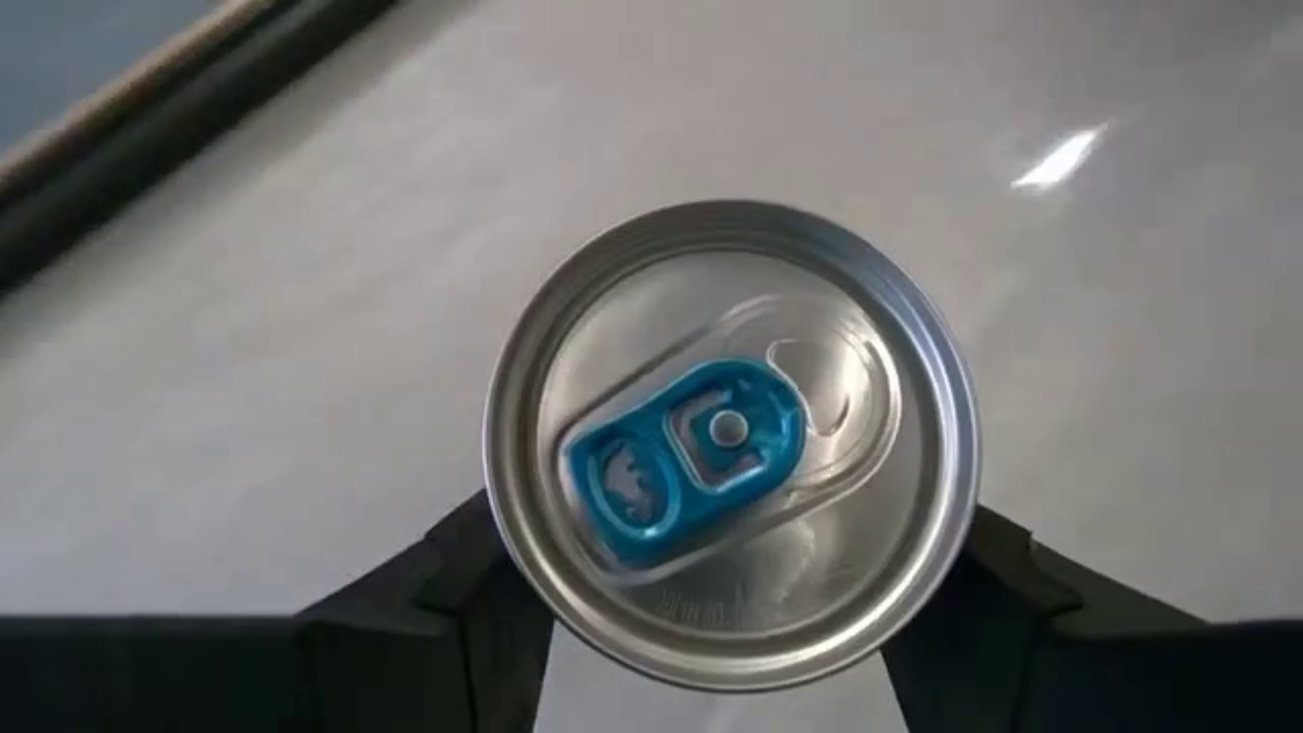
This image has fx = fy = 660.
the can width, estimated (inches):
2.2
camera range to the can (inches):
3.0
